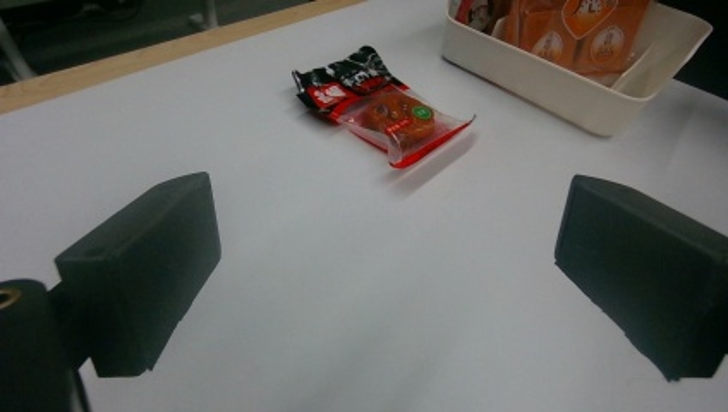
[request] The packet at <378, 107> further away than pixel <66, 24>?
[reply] Nope
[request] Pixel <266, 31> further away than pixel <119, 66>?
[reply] Yep
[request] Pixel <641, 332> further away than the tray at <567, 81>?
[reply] Nope
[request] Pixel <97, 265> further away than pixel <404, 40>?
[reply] Nope
